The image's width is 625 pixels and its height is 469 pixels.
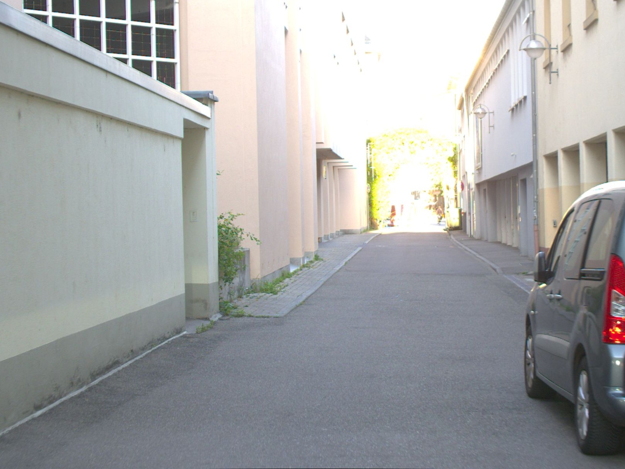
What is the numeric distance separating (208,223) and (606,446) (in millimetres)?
11022

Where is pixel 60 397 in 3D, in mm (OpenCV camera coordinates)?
(-1964, 1258, 10422)

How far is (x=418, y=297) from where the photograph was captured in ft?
78.5

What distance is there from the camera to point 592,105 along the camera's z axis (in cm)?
2516

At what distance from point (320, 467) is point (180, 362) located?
5.52 meters

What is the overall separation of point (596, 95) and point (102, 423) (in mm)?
16672

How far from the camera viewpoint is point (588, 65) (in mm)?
25582

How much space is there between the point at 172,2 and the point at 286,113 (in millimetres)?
3767

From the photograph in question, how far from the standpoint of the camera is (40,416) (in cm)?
989

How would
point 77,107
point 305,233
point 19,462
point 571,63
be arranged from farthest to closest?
1. point 305,233
2. point 571,63
3. point 77,107
4. point 19,462

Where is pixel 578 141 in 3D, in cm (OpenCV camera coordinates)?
(542, -188, 2728)

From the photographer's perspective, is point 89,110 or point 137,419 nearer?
point 137,419

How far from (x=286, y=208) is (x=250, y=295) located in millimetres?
4865

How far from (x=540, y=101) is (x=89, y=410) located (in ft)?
88.2

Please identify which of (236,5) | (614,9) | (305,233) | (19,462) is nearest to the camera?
(19,462)

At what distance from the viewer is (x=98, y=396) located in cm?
1105

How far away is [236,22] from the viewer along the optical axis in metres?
24.5

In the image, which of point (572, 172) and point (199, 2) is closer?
point (199, 2)

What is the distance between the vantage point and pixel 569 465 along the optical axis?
826 centimetres

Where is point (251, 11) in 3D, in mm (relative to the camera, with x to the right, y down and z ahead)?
(-1121, -4052, 24465)

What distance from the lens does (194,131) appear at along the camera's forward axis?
54.4 feet

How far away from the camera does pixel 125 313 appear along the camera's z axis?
12.8m

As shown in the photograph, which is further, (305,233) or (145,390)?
(305,233)
